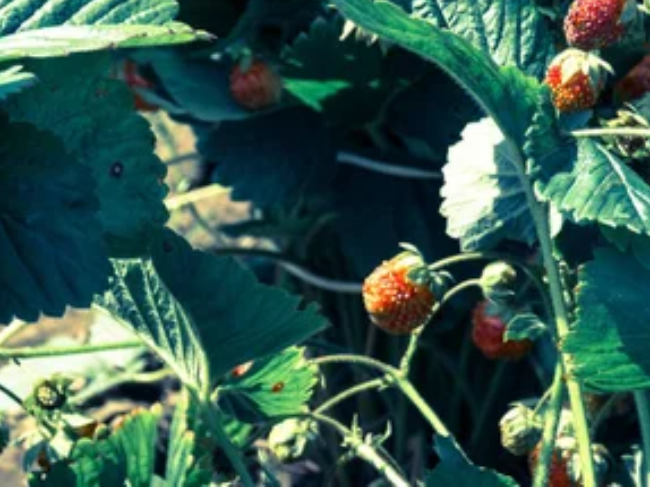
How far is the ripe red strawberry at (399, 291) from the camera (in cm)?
63.2
